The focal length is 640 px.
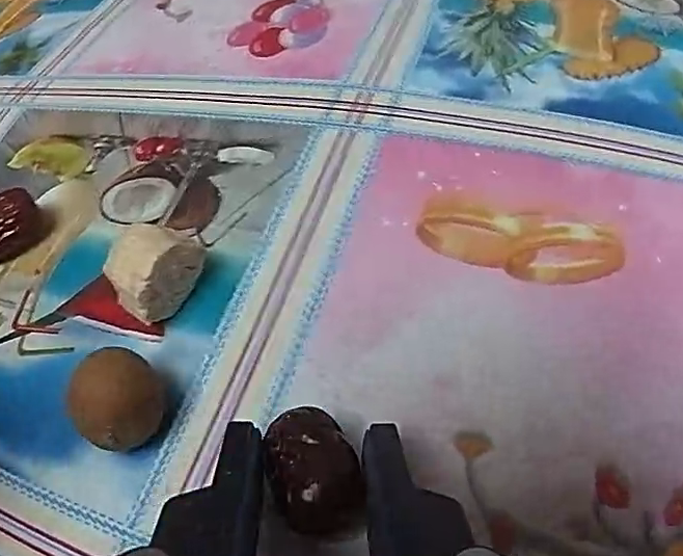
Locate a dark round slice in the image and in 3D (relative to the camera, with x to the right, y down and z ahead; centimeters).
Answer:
(0,223), at (-10.3, -1.6, 17.4)

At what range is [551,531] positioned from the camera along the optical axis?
0.12 metres

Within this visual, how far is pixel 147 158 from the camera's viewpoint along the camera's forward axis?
0.20m

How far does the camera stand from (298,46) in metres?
0.23

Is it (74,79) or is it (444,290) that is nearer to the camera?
(444,290)

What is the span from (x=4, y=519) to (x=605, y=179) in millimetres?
182

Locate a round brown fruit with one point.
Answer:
(117, 400)

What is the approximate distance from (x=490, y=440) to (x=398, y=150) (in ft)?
0.30

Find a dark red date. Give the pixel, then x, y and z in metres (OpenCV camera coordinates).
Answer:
(315, 483), at (-0.005, 0.037, 0.113)

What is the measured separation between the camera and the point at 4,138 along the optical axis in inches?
8.66

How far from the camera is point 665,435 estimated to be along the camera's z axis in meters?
0.12

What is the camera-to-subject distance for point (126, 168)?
197 mm

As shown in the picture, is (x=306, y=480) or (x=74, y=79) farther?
(x=74, y=79)

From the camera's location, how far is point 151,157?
0.20 metres

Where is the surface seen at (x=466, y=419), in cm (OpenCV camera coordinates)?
(2.7, 3.0, 13.4)

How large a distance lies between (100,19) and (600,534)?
0.947ft

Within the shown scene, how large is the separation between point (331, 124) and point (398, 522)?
13.6 centimetres

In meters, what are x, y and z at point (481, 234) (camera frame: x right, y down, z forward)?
(0.036, -0.011, 0.164)

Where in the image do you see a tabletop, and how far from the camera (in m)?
(579,322), 0.144 m

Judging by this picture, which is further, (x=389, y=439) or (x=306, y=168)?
(x=306, y=168)

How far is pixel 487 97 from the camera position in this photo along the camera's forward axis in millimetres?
197
